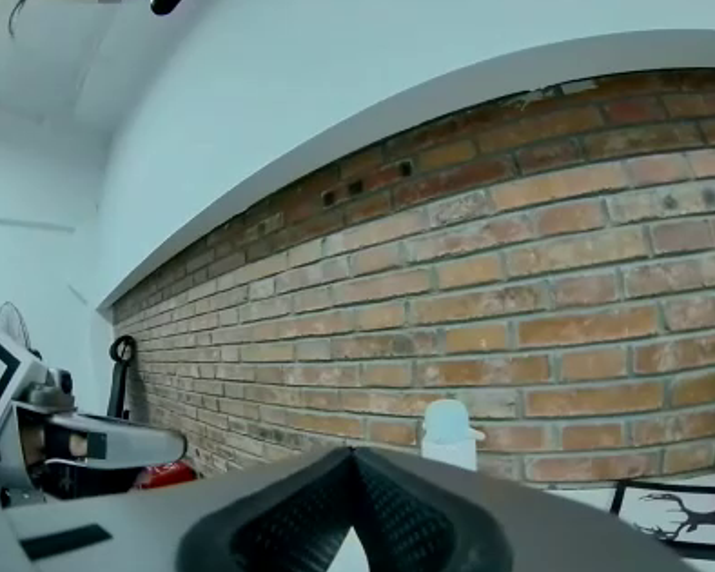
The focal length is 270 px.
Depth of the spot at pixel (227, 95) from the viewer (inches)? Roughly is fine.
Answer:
26 inches
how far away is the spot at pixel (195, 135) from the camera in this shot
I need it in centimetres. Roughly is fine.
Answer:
74 centimetres
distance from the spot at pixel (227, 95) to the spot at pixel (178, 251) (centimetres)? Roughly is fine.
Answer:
61 centimetres
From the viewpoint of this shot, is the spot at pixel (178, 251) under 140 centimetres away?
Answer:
Yes
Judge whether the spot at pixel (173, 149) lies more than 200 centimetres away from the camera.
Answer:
No
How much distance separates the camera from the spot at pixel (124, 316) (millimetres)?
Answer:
1568 millimetres
